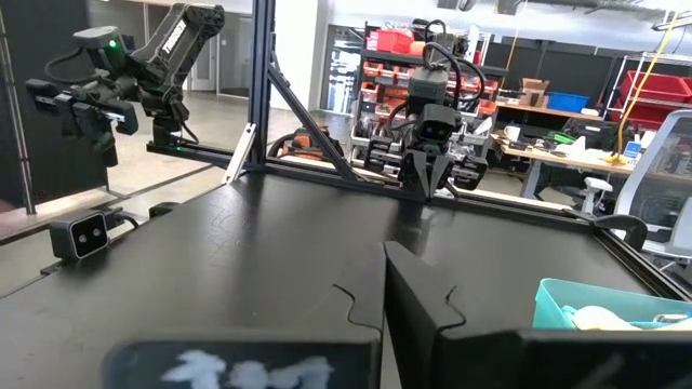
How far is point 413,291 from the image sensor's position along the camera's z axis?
7.2 centimetres

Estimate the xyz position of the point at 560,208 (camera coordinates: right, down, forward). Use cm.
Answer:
(46.0, 2.8, 74.4)

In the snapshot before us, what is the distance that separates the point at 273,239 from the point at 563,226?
0.558 metres

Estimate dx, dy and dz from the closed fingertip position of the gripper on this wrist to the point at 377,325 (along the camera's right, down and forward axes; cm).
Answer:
(-0.5, 0.3, -5.1)

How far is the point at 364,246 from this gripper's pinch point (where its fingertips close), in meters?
0.409

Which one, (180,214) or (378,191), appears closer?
(180,214)

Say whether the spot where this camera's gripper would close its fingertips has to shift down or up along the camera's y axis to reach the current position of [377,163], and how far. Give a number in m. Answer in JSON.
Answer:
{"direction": "up", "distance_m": 0.070}

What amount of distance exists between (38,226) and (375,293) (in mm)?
2575

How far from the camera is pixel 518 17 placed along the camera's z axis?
11.180 feet

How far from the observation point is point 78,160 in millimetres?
2292

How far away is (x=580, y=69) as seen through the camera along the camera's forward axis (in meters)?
3.317

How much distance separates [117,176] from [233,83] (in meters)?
2.454

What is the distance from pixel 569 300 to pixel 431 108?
308mm

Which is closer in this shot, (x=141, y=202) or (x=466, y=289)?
(x=466, y=289)

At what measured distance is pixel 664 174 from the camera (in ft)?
4.637

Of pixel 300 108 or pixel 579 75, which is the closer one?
pixel 300 108

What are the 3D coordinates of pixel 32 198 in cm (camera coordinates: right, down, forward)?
(-189.5, 1.9, 208.6)

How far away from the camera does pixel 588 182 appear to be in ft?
5.348

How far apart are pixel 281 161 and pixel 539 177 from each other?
6.434ft

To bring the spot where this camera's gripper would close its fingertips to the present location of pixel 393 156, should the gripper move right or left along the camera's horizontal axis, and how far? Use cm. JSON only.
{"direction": "right", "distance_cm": 6.4}

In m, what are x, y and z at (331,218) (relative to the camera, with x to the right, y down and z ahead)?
(-0.025, 0.040, 0.591)

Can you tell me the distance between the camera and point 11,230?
188.4 cm

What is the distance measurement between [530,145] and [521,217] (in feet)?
5.552

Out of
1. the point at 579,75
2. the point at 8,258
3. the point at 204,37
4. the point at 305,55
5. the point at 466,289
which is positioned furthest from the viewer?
the point at 305,55

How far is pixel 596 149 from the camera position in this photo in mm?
2107

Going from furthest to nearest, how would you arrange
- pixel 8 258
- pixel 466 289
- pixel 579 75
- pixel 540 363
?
pixel 579 75 → pixel 8 258 → pixel 466 289 → pixel 540 363

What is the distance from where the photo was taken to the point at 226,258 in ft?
1.432
